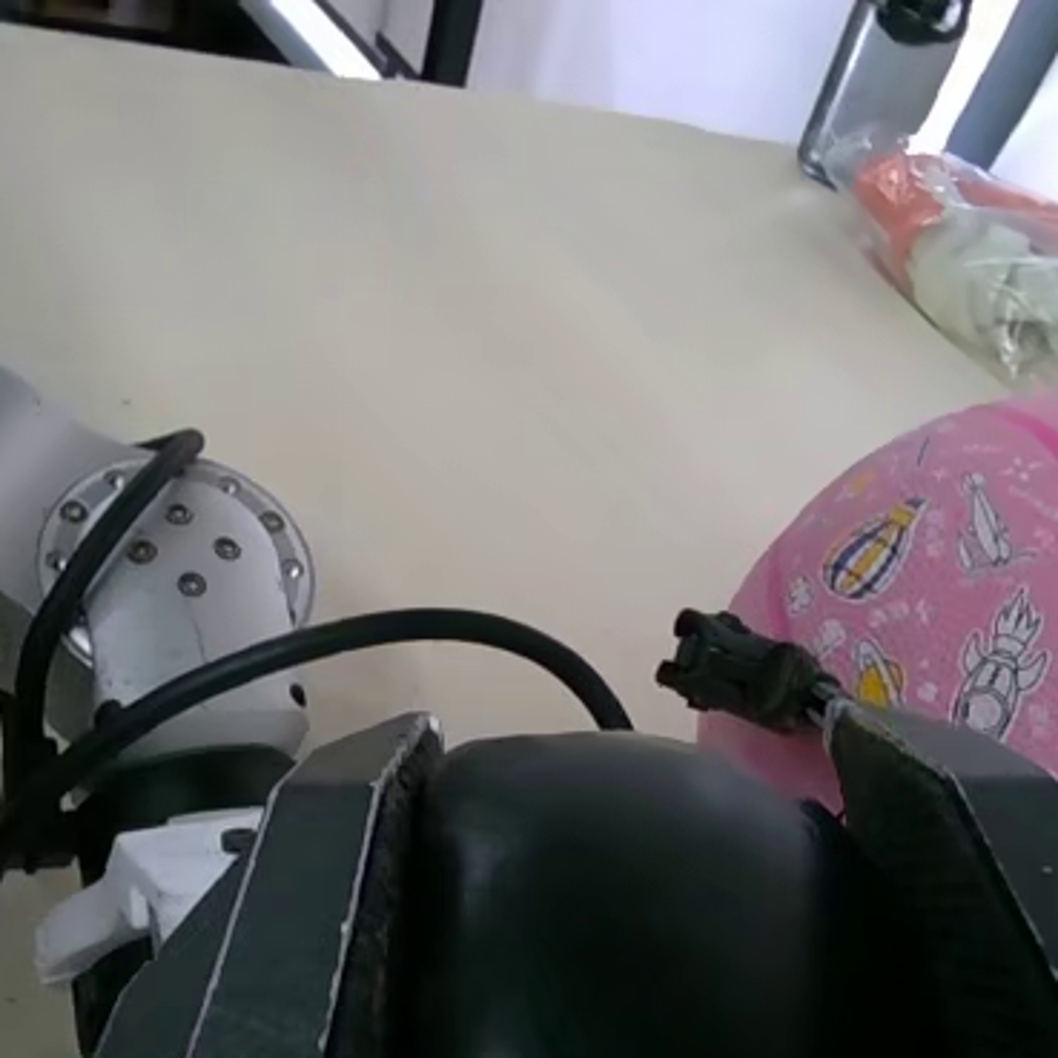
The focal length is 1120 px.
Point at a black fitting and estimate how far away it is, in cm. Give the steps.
Position in the image: (726, 669)
Edge pixels: (730, 712), (766, 637)
Span in the image = √((766 - 730)² + (712 - 637)²) = 83 px
Physical span ≈ 1.8 cm
Depth = focal length · physical span / span in the image = 1120 · 1.8 / 83 = 24.3 cm
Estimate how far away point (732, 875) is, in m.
0.077
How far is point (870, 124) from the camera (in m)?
0.855
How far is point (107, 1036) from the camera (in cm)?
6.1
